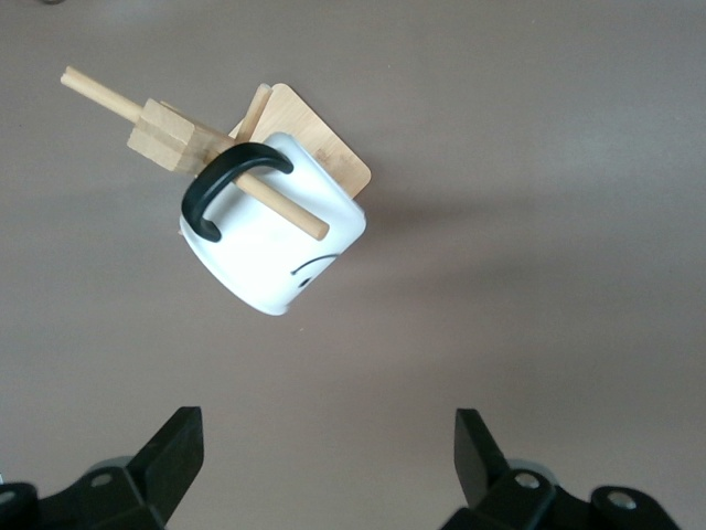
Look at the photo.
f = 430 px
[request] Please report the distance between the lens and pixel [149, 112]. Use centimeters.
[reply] 19.6 centimeters
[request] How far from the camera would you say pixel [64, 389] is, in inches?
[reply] 22.8 inches
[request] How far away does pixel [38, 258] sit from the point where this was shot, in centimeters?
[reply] 55.2 centimeters
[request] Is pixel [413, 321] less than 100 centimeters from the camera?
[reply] yes
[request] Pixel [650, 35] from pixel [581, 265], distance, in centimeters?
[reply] 28.2 centimeters
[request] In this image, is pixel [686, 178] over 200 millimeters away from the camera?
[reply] yes
